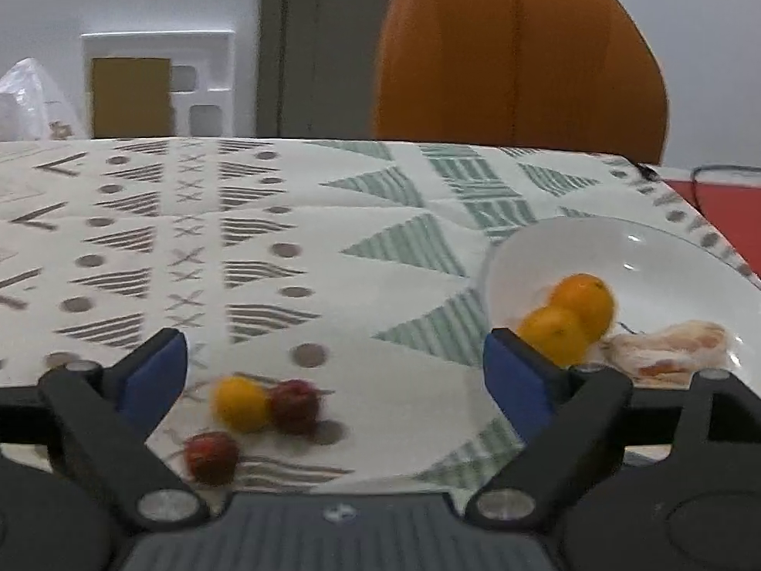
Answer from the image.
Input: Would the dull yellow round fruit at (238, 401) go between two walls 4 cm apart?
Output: Yes.
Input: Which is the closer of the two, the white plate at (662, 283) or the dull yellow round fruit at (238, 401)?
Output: The dull yellow round fruit.
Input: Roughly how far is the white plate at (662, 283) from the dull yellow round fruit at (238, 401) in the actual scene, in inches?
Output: 11.1 in.
